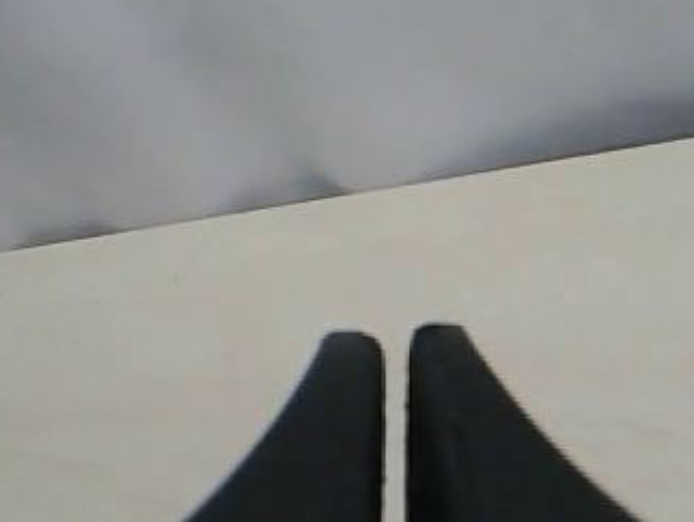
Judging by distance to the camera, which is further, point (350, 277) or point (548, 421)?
point (350, 277)

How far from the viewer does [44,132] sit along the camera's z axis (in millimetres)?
650

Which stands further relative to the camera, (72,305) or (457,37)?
(72,305)

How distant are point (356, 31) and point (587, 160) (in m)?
0.140

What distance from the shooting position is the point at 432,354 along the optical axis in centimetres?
10.9

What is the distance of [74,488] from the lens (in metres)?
0.554

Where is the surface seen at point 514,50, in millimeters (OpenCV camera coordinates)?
(86, -108, 539)

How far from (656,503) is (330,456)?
1.170 ft

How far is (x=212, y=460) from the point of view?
0.527m

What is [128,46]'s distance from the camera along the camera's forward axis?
584 millimetres

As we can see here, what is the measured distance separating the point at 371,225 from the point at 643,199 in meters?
0.152

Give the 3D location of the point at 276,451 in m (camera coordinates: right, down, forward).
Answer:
(-0.006, 0.016, 0.089)

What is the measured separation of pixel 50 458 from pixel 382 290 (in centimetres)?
19.6

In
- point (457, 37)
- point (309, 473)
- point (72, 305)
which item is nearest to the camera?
point (309, 473)

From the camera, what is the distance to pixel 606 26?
51.8 cm

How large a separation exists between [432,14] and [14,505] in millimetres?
330

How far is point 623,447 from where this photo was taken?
0.437 metres

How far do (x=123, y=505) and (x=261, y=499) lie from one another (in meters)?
0.472

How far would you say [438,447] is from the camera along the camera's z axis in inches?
3.57

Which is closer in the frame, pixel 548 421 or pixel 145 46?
pixel 548 421

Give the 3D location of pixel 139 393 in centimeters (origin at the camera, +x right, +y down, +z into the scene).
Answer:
(-11.2, 7.1, 58.2)

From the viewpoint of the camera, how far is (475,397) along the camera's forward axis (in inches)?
3.87

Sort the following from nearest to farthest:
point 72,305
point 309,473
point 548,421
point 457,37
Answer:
point 309,473, point 548,421, point 457,37, point 72,305
